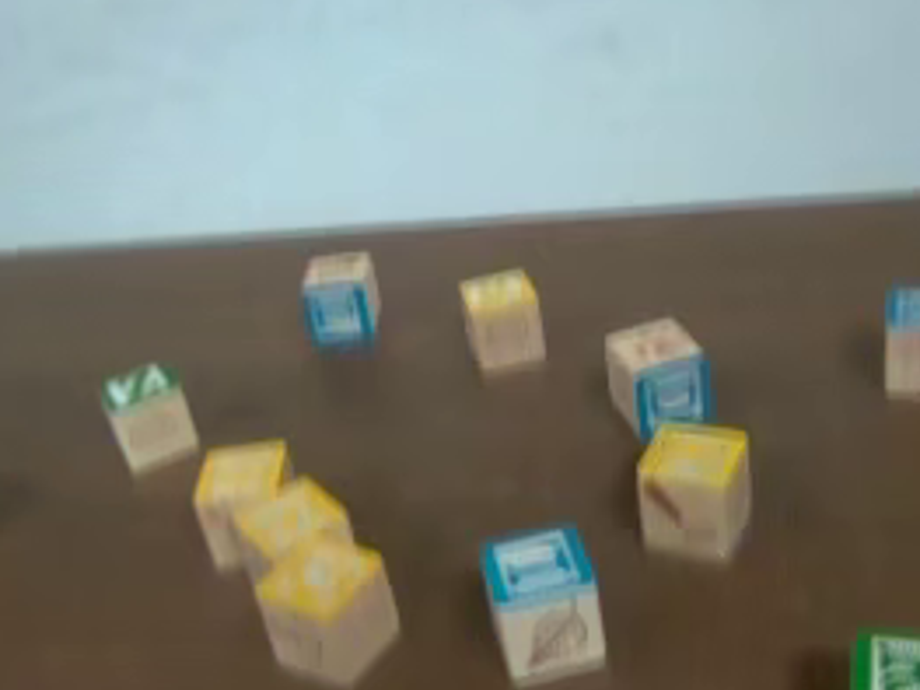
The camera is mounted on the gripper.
**is the partly cropped yellow block at (x=694, y=471) thinner than 2 in across**
yep

